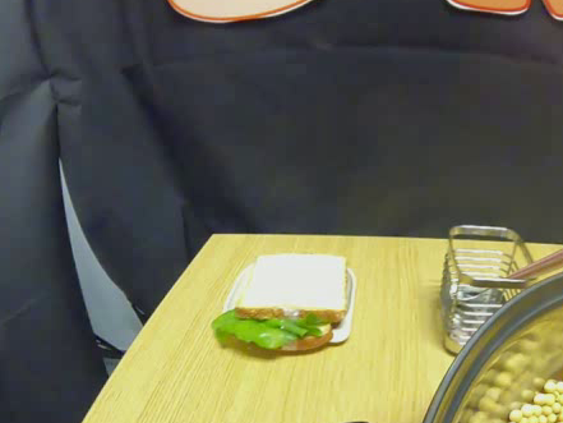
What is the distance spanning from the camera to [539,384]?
0.16 meters

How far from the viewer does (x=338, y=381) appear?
15.12 inches

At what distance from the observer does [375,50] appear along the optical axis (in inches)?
23.60

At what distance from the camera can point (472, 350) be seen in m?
0.13

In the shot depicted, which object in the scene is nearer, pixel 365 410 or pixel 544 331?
pixel 544 331

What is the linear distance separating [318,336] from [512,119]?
49.7cm

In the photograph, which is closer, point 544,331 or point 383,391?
point 544,331

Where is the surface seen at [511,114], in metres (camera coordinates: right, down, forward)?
(0.359, -0.198, 0.577)

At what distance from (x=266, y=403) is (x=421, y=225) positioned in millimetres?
465

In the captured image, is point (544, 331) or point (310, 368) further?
point (310, 368)

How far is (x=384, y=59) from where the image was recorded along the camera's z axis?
59.9 centimetres

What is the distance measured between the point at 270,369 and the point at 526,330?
1.063ft

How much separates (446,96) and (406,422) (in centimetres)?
53.9

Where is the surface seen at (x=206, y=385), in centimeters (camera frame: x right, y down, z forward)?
(-8.8, 20.6, 39.8)

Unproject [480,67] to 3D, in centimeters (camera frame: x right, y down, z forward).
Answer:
(29.9, -27.8, 56.4)

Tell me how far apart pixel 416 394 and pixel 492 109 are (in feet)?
1.67

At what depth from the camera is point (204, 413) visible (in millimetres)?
359

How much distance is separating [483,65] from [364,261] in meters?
0.41

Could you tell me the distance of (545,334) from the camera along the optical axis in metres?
0.15

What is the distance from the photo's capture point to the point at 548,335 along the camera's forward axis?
0.15 m

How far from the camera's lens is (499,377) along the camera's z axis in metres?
0.15
